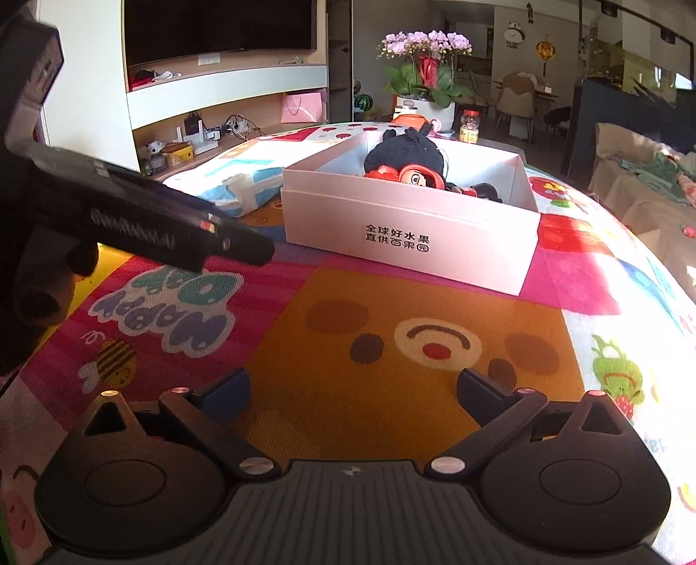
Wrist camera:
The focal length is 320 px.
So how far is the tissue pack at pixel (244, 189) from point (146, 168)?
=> I get 152.2 cm.
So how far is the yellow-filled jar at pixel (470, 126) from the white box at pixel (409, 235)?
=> I get 120.8 cm.
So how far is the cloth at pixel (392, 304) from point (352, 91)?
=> I get 296.3 cm.
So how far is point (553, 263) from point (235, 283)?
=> I get 27.6 cm.
